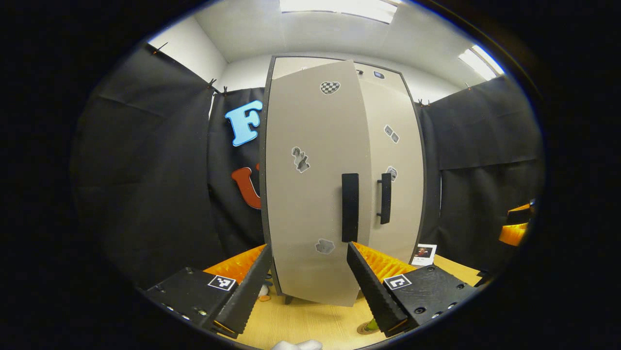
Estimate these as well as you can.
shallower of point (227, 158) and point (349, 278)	point (349, 278)
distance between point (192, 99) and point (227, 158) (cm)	50
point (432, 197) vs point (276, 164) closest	point (276, 164)
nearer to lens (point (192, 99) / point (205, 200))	point (192, 99)
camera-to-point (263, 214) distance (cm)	38
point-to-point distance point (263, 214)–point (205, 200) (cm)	67
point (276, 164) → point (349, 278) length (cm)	37
